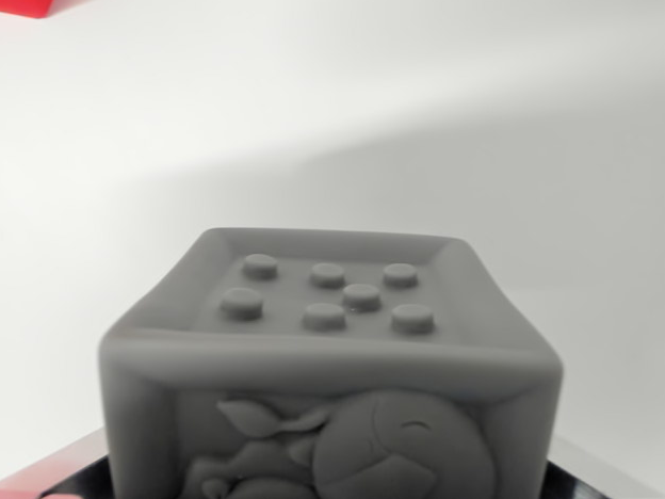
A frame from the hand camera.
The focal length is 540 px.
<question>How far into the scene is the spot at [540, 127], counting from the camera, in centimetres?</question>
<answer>Roughly 17.6 cm.</answer>
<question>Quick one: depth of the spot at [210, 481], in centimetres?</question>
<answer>It's 7.4 cm away.</answer>
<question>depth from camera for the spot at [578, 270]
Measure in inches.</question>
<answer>I'd say 7.4 in.</answer>
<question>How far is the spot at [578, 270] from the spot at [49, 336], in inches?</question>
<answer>Just about 7.5 in.</answer>
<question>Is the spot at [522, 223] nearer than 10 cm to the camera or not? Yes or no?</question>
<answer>no</answer>
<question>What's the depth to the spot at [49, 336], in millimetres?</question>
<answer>Approximately 198 mm.</answer>
